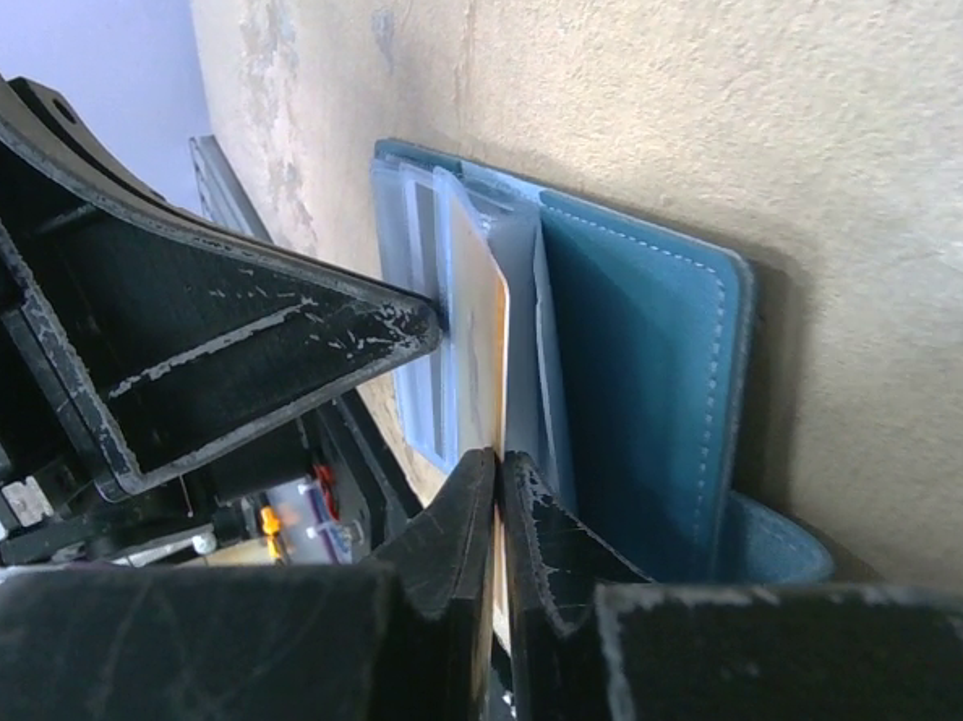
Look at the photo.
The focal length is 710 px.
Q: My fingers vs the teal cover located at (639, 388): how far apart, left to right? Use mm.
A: 25 millimetres to the right.
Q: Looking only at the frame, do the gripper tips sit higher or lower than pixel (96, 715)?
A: Higher.
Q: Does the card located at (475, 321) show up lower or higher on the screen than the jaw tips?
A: Higher.
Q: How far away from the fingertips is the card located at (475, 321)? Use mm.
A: 34 millimetres.
